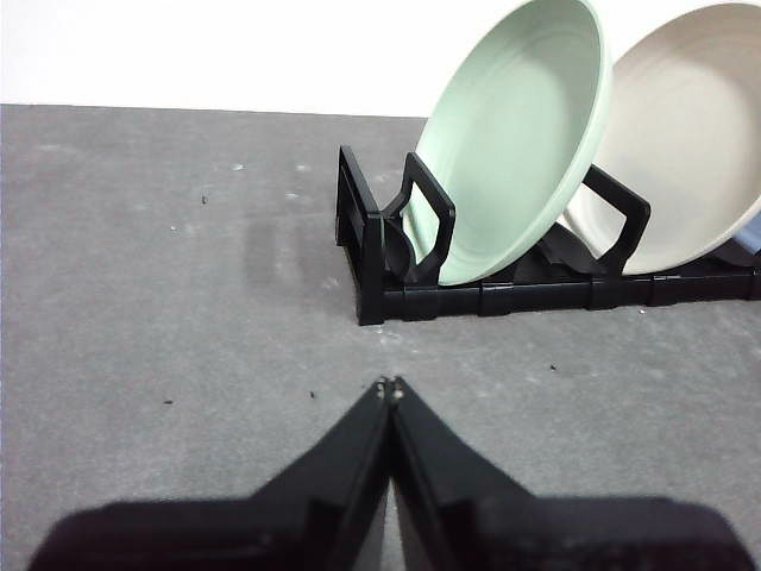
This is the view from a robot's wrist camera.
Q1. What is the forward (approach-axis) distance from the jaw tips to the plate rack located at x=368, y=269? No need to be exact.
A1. 21cm more.

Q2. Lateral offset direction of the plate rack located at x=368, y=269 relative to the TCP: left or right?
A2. Left, as far as I can tell.

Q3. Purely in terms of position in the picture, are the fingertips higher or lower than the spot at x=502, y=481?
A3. In the picture, the fingertips appear higher than the spot at x=502, y=481.

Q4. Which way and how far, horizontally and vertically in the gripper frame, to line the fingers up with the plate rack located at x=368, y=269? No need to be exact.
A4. It's 1cm left and 4cm down.

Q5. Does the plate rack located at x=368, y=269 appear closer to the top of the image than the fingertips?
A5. Yes.

